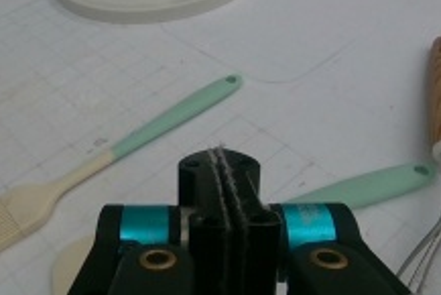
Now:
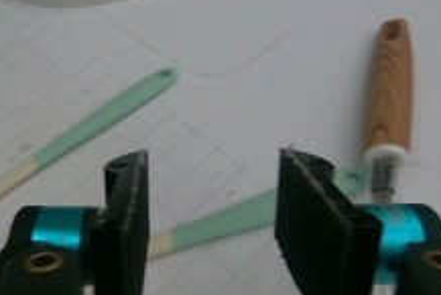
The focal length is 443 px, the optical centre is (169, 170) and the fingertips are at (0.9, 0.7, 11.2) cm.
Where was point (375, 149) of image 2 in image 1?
out of view
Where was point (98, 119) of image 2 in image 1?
[171, 116]
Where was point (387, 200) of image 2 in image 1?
out of view
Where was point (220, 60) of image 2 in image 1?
[281, 69]
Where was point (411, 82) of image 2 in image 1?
out of view
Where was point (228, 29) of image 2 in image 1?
[287, 43]
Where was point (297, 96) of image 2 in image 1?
[358, 101]
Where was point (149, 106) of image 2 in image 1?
[217, 108]
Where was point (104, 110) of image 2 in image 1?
[176, 109]
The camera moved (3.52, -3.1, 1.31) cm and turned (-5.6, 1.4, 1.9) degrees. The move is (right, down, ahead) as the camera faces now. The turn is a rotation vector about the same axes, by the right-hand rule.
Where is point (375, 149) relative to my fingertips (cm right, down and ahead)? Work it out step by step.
In image 1: out of view, so can't triangulate
Depth by eye ≈ 21.3 cm
Right of the camera = (x - centre x) × depth / focal length = (375 - 169) × 21.3 / 443 = 9.9 cm
Down from the camera = (y - centre y) × depth / focal length = (149 - 170) × 21.3 / 443 = -1.0 cm
Offset = (right, down, depth) - fingertips = (9.9, -1.0, 21.3) - (0.9, 0.7, 11.2) = (9.0, -1.7, 10.1) cm
Would the fingertips close on that exact spot? no
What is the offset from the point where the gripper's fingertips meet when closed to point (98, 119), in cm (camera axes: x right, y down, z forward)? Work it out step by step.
In image 1: (171, 116)
Lens distortion: small
Corrected for the turn = (171, 116) rotated by (5.6, -1.4, -1.9) degrees = (158, 72)
Shift in x = 158 - 98 = 60 px
Pixels from centre = 158 - 169 = -11 px
Depth = (focal length × move right - pixels from centre × move ahead) / shift = (443 × 3.52 - (-11) × 1.31) / 60 = (1559.36 - (-14.41)) / 60 = 1573.77 / 60 = 26.2 cm
Right of the camera = (x - centre x) × depth / focal length = (98 - 169) × 26.2 / 443 = -4.2 cm
Down from the camera = (y - centre y) × depth / focal length = (119 - 170) × 26.2 / 443 = -3.0 cm
Offset = (right, down, depth) - fingertips = (-4.2, -3.0, 26.2) - (0.9, 0.7, 11.2) = (-5.1, -3.7, 15.0) cm
Would the fingertips close on that exact spot? no
